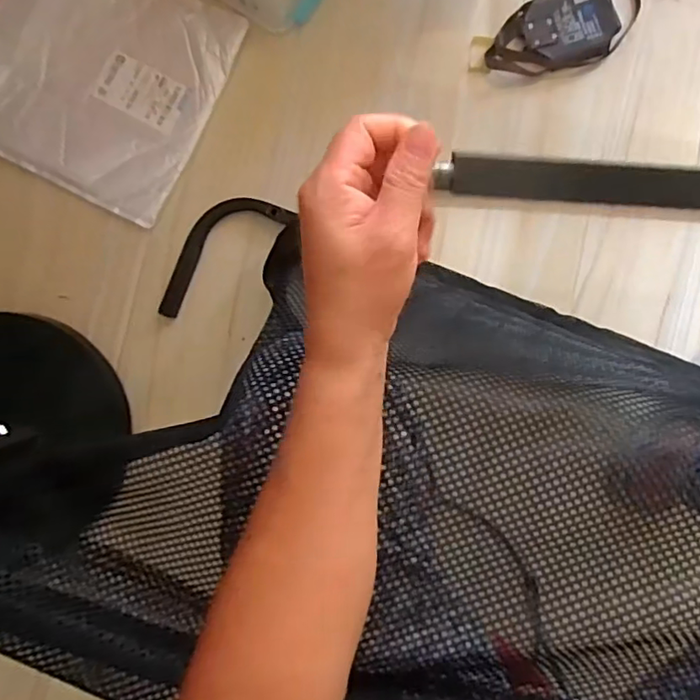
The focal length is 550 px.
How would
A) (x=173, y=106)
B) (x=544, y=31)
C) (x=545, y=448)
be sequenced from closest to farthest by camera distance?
(x=545, y=448), (x=544, y=31), (x=173, y=106)

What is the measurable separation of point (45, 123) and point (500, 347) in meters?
0.751

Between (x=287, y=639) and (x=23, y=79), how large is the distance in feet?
2.851

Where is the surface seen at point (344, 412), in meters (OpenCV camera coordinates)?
(-0.001, 0.028, 0.271)

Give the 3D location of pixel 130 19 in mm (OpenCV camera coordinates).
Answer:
(-311, -481, 793)

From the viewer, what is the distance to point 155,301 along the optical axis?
2.683 ft

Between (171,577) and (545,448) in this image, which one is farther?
(545,448)

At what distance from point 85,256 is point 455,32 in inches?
24.45

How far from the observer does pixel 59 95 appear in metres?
0.819

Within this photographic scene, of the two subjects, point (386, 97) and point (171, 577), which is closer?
point (171, 577)

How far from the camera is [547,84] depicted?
73.4cm

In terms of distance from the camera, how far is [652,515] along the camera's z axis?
40.9 centimetres

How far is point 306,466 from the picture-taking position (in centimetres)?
27.7

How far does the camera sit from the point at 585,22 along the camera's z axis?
27.92 inches

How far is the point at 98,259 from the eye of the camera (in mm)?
825

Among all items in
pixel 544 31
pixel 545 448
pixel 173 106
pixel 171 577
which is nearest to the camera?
pixel 171 577

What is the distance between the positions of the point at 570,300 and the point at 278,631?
625mm

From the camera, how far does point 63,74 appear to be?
814mm

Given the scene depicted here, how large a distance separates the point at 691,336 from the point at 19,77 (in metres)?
1.027

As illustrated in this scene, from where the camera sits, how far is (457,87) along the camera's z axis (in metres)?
0.747

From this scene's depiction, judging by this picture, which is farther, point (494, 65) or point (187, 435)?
point (494, 65)

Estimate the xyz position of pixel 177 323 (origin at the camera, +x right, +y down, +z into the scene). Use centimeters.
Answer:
(-24.2, -4.4, 82.9)

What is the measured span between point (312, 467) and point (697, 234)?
2.340 feet
